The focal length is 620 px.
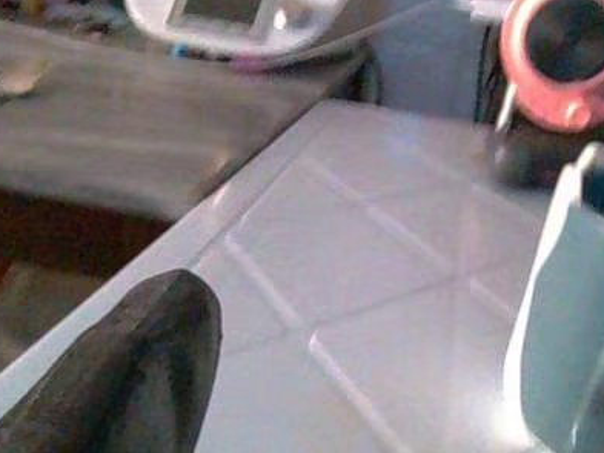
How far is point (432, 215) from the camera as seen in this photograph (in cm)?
39.9

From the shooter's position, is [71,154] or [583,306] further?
[71,154]

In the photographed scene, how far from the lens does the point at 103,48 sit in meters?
0.811

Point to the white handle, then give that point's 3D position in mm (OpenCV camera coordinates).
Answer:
[552, 241], at (79, 5, 189)

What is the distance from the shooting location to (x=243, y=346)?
24.7 cm

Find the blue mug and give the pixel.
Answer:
(581, 327)

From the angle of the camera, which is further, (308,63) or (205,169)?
(308,63)

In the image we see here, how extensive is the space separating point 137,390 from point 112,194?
0.347 m

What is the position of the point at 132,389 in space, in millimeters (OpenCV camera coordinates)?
(-19, 18, 71)

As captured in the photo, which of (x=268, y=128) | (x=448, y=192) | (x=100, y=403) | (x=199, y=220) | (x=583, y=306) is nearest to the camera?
(x=100, y=403)

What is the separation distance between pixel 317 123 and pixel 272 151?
107mm

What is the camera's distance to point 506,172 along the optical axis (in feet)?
1.459

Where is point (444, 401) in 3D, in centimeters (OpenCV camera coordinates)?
(5.3, 6.5, 22.4)

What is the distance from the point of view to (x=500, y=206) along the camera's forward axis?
421mm

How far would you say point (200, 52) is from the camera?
781 millimetres

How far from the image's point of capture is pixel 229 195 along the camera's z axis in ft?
1.336

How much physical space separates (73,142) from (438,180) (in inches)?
10.74

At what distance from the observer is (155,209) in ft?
1.277

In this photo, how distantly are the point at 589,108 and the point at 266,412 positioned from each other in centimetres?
47.4
